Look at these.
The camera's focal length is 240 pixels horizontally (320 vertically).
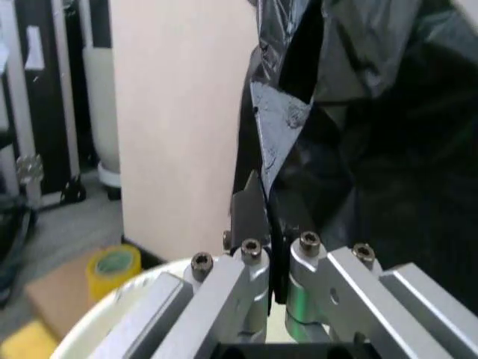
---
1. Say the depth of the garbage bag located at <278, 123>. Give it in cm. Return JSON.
{"value_cm": 13.0}
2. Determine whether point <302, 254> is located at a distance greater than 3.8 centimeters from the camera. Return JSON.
{"value": true}
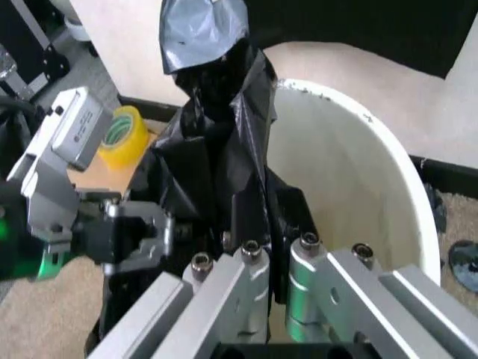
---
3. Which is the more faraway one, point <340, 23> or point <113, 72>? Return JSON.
{"value": "point <113, 72>"}
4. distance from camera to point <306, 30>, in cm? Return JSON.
{"value_cm": 33.5}
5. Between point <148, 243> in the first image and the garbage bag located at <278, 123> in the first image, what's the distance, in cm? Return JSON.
{"value_cm": 65.6}
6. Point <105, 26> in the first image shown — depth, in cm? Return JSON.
{"value_cm": 114.7}
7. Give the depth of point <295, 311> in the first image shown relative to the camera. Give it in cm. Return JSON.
{"value_cm": 9.4}
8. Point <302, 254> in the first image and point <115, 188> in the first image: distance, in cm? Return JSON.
{"value_cm": 119.5}
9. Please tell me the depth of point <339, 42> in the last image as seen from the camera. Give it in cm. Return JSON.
{"value_cm": 32.5}
